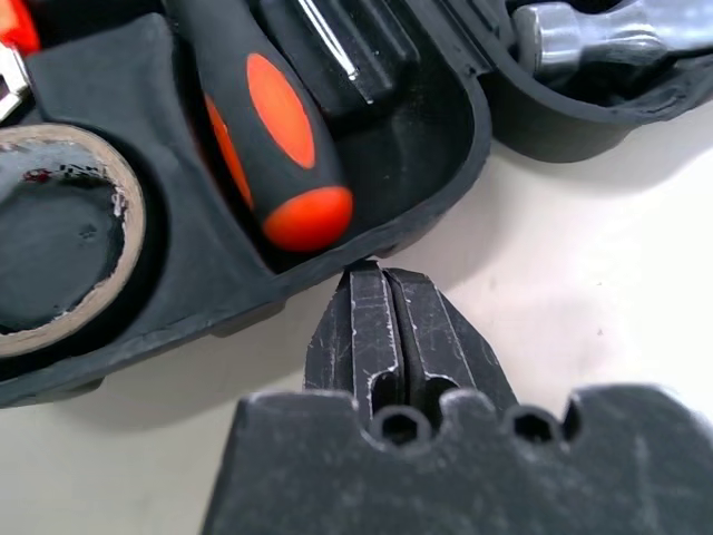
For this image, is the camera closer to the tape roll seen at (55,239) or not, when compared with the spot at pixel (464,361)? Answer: No
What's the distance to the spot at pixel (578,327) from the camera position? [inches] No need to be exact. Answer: 5 in
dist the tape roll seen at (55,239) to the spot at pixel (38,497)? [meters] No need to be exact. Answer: 0.06 m
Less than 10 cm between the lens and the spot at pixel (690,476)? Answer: Yes
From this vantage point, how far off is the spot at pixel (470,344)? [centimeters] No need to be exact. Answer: 7 cm
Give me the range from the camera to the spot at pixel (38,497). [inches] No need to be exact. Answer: 4 in
